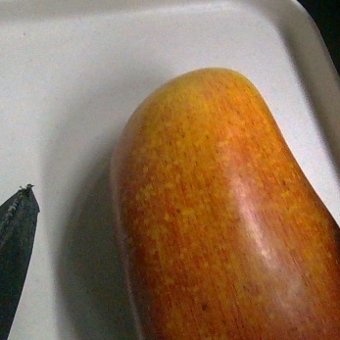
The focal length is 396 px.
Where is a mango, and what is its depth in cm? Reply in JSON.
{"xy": [240, 214], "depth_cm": 8.4}
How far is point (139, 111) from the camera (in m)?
0.109
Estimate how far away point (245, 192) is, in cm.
8.7
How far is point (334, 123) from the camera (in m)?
0.157
